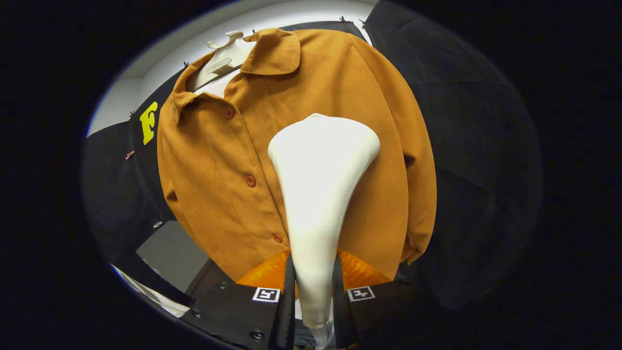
farther from lens, the brown jacket at column 233, row 160 or the white garment steamer at column 320, row 194: brown jacket
point column 360, row 202 distance from lens (cm): 17.8
camera distance difference point column 273, row 253 vs point column 428, row 160 (cm): 5.7
depth to point column 255, row 223 (cm): 20.4
